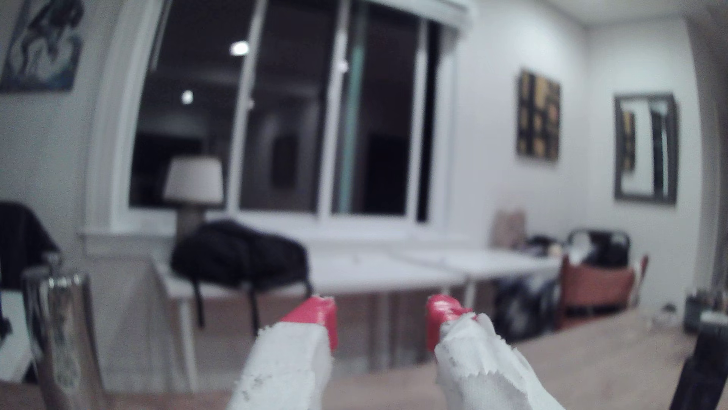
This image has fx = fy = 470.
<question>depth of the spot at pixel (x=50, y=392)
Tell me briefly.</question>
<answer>About 13 in from the camera.</answer>
